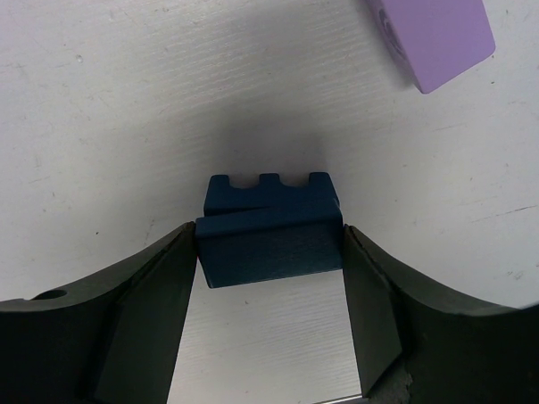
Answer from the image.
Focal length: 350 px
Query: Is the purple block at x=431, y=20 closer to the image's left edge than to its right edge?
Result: No.
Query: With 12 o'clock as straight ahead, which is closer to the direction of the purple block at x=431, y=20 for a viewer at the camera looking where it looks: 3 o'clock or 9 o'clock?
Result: 3 o'clock.
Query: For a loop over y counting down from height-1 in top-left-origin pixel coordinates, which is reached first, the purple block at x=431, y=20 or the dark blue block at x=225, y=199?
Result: The dark blue block.
